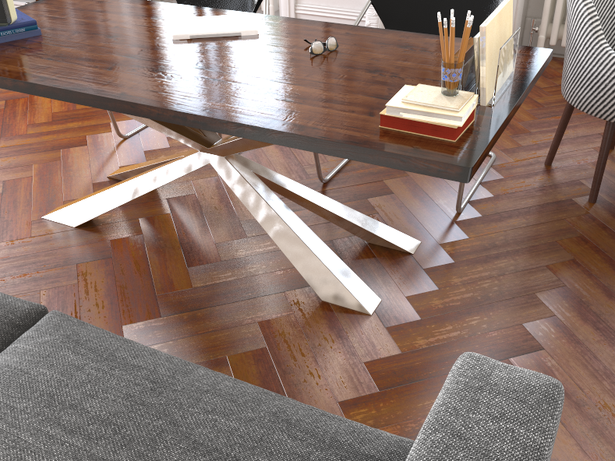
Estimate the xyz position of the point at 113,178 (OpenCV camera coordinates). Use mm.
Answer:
(-920, -245, 3291)

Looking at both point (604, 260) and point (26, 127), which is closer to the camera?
point (604, 260)

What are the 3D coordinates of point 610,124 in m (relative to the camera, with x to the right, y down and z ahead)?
(1.25, -0.43, 2.85)

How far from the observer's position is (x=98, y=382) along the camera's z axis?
1582 millimetres

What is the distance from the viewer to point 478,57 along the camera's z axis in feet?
6.68

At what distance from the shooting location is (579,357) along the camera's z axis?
7.13 feet

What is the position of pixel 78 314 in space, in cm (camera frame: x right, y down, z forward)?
(-80, 30, 242)

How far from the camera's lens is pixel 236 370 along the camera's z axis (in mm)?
2163

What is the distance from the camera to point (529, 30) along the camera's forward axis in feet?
15.6

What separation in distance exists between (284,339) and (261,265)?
44cm

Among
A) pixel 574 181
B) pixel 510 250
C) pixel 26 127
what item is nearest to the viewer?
pixel 510 250

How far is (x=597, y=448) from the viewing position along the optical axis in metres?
1.87

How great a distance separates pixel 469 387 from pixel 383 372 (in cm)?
97

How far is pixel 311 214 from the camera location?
2964 millimetres

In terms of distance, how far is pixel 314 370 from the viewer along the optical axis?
7.06 feet

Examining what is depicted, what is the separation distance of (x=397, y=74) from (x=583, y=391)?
3.72ft

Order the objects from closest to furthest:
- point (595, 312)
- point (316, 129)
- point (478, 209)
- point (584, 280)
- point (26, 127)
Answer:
point (316, 129)
point (595, 312)
point (584, 280)
point (478, 209)
point (26, 127)

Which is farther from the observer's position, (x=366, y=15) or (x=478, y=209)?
(x=366, y=15)

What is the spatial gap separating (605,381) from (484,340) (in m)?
0.38

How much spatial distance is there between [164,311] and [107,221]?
71cm

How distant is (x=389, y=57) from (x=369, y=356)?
1013 millimetres

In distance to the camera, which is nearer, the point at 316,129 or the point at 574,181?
the point at 316,129

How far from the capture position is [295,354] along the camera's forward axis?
222cm
